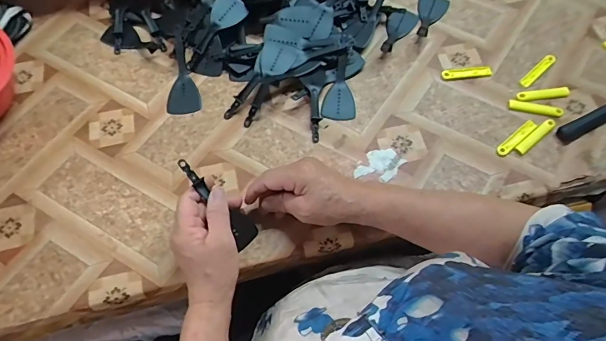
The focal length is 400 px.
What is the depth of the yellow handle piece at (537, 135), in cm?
54.2
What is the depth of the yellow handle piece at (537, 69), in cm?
58.5
